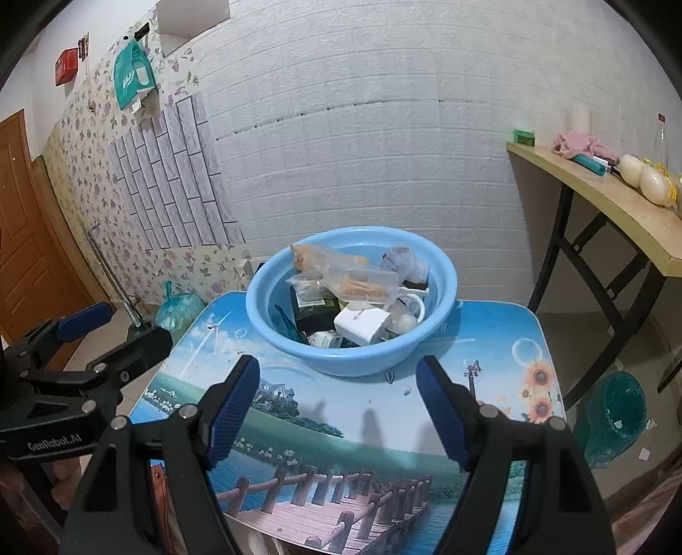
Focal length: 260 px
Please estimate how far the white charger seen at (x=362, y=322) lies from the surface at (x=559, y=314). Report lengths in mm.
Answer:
approx 1112 mm
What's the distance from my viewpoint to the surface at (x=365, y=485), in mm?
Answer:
Around 196 mm.
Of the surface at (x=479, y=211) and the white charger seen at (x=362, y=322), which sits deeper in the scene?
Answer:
The surface at (x=479, y=211) is the more distant one.
